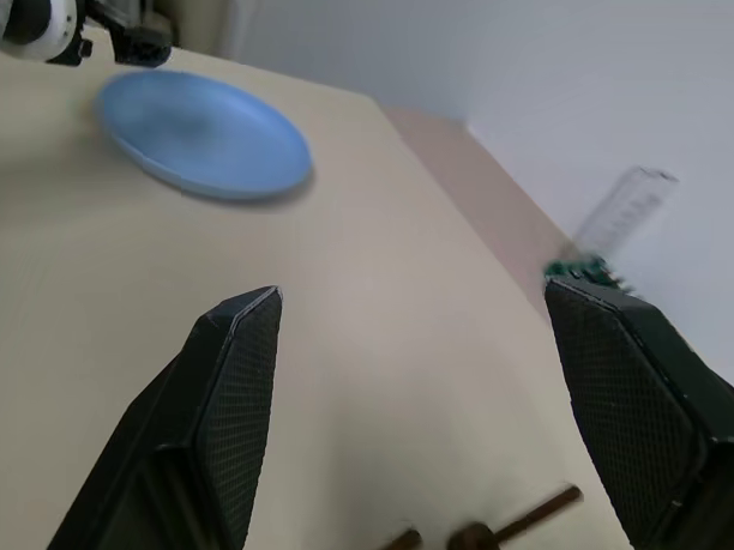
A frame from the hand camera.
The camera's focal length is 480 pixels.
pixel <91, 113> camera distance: 42 cm
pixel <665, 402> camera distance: 6 cm
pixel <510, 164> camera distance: 75 cm
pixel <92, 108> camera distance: 42 cm
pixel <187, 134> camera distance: 46 cm
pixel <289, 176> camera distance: 47 cm
